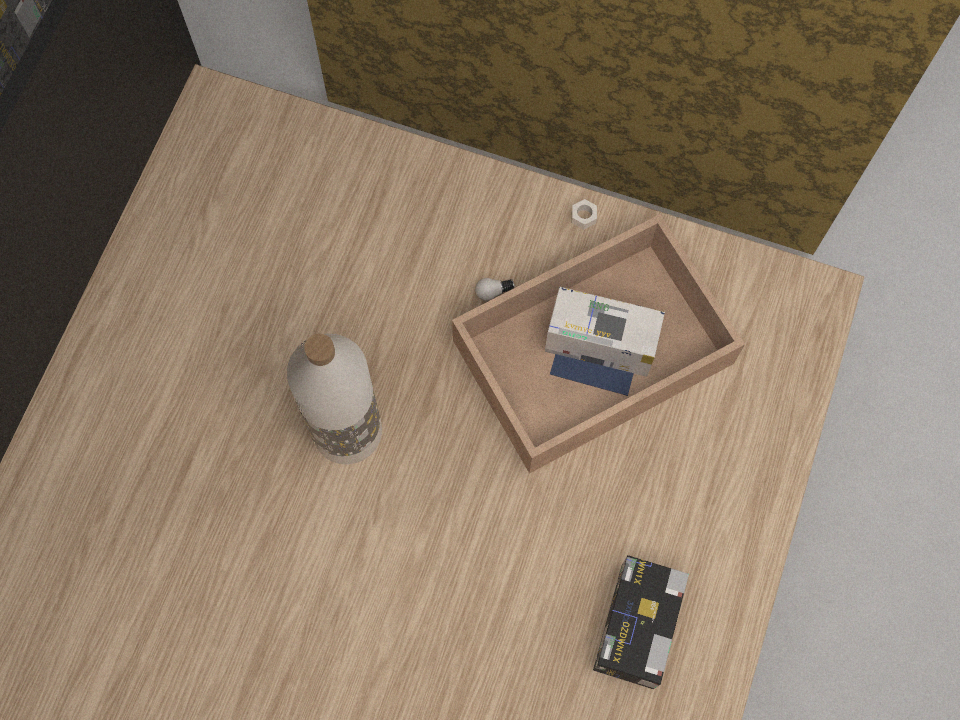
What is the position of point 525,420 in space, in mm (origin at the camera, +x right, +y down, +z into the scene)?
(57, 76, 1633)

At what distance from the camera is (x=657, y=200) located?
8.083ft

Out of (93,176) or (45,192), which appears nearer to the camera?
(45,192)

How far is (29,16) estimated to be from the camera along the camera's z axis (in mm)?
2334

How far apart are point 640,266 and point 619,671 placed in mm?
531

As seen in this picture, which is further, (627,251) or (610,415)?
(627,251)

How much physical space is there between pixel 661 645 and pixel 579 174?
120.4 centimetres

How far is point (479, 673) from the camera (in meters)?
1.534

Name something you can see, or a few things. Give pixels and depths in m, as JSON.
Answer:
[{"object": "nut", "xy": [585, 207], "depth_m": 1.723}]

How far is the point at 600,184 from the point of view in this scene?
8.147ft

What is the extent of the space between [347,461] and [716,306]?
19.47 inches

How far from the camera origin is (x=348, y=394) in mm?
1392

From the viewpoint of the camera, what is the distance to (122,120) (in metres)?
1.636

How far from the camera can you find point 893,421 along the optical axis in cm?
234.5

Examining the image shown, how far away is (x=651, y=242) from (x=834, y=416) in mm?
812

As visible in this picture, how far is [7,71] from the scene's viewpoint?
2.323 m

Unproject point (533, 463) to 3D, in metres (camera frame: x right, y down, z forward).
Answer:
(0.065, 0.125, 1.573)
